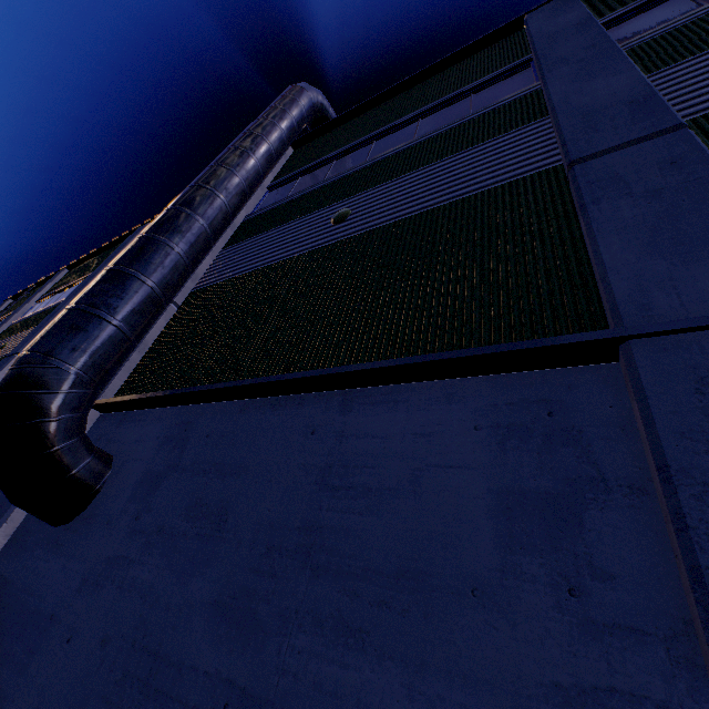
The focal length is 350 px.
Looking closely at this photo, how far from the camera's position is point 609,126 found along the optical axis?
3871mm

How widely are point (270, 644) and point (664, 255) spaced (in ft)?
12.6

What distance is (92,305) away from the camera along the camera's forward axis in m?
4.79

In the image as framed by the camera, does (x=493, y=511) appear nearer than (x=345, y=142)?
Yes

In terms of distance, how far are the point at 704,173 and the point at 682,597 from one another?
3142 mm

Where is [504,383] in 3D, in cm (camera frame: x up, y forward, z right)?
(-23, 275, 116)

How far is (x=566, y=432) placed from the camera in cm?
232

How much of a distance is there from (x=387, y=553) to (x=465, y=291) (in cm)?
250

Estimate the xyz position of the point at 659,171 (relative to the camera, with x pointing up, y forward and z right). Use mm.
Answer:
(1605, 3104, 2672)

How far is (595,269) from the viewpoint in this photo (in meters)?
2.90

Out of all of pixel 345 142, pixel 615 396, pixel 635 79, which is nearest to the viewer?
pixel 615 396

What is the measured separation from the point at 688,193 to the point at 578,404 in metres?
2.02

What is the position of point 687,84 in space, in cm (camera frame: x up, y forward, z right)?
(308, 405, 380)

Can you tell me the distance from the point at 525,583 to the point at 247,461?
2575mm

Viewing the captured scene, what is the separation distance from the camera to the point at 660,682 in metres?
1.51

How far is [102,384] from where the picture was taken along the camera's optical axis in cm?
477

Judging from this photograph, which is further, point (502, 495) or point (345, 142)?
point (345, 142)

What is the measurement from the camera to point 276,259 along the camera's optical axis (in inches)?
257

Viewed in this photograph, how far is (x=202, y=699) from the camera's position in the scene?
233cm

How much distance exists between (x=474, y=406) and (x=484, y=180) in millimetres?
3564

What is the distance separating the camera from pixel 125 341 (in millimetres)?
4988

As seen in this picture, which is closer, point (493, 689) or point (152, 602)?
point (493, 689)

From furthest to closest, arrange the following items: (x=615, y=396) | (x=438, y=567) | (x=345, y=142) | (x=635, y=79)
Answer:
(x=345, y=142)
(x=635, y=79)
(x=615, y=396)
(x=438, y=567)
